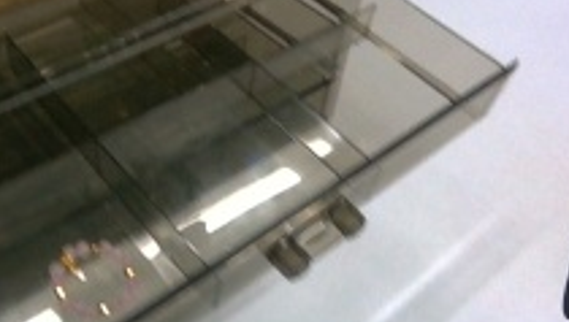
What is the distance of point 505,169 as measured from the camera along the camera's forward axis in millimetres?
334

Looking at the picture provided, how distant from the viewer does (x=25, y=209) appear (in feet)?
0.615

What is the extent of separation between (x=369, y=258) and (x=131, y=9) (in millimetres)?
177

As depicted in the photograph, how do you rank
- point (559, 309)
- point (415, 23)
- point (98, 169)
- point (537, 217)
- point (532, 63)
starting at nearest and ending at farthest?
1. point (98, 169)
2. point (415, 23)
3. point (559, 309)
4. point (537, 217)
5. point (532, 63)

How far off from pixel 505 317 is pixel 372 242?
66 millimetres

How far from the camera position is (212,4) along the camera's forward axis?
22.1cm

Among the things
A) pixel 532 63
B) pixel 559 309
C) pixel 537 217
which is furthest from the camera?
pixel 532 63

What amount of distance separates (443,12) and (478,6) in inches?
1.19

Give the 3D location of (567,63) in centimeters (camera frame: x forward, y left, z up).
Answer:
(41.0, -18.5, 6.4)

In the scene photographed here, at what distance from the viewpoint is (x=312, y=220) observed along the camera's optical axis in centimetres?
18.2

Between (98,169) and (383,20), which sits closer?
(98,169)

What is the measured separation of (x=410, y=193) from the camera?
1.027ft

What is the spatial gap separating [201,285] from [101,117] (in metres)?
0.076

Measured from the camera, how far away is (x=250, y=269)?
17.7 cm

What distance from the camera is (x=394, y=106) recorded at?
0.913 feet

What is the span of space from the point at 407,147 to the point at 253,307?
0.101 metres

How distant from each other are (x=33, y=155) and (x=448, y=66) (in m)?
0.167

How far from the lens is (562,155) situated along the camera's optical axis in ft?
1.144

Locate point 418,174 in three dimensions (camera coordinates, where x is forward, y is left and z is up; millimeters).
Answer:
(323, -70, -8)

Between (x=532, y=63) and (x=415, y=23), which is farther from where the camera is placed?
(x=532, y=63)

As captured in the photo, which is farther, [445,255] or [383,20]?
[445,255]

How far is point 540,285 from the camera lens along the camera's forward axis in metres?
0.286

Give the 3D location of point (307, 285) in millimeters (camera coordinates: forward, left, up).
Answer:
(266, -10, -56)
